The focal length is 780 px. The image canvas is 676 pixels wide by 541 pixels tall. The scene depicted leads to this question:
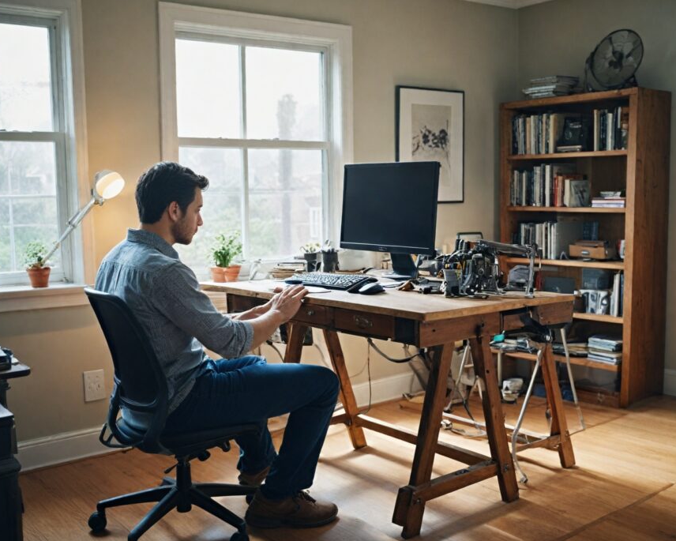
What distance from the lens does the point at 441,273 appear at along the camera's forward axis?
3465 mm

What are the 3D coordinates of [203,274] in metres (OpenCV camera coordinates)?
(-0.73, 0.02, 4.25)

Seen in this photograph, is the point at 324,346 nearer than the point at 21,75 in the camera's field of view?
No

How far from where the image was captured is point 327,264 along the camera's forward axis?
12.5ft

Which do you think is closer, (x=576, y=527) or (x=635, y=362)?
(x=576, y=527)

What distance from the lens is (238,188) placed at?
14.2ft

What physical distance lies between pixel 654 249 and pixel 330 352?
2117 mm

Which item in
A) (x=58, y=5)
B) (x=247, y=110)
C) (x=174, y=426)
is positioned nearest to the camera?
(x=174, y=426)

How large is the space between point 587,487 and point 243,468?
1462 millimetres

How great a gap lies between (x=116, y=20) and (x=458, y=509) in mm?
2708

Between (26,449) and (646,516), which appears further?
(26,449)

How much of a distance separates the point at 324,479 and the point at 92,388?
4.01 ft

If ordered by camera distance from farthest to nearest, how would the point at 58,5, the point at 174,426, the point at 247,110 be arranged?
the point at 247,110 → the point at 58,5 → the point at 174,426

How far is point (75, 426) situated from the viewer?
12.4 ft

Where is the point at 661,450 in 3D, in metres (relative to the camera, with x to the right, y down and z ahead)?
(1.58, 0.88, 3.81)

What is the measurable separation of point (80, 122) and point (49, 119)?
0.18 metres

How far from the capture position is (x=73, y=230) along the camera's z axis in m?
3.70

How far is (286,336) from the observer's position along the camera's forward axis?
404 centimetres

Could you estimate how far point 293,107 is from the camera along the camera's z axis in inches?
177

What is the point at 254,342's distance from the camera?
8.83 ft

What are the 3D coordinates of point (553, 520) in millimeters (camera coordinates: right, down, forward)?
(830, 962, 3003)

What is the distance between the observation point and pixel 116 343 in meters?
2.57

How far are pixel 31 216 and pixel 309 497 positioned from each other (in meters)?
1.89
